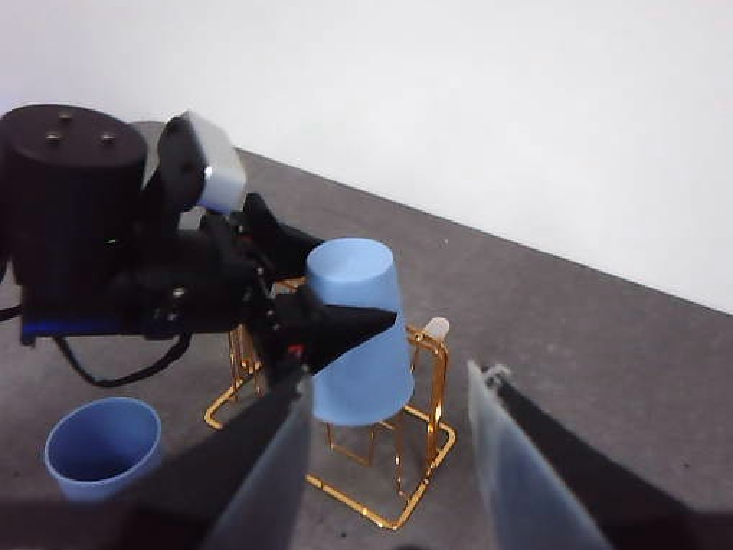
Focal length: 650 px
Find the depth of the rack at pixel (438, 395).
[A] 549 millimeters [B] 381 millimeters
[A] 549 millimeters
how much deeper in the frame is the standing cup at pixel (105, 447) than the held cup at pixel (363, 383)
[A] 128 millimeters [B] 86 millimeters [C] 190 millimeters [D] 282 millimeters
[A] 128 millimeters
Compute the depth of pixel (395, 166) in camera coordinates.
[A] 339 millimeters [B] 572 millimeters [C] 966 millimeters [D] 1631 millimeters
[C] 966 millimeters
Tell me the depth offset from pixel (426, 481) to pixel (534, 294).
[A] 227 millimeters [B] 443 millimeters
[A] 227 millimeters
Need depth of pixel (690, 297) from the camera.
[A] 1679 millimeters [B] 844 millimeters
[B] 844 millimeters
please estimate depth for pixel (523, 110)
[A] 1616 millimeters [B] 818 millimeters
[B] 818 millimeters
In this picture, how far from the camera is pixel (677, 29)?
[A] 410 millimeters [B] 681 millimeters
[B] 681 millimeters
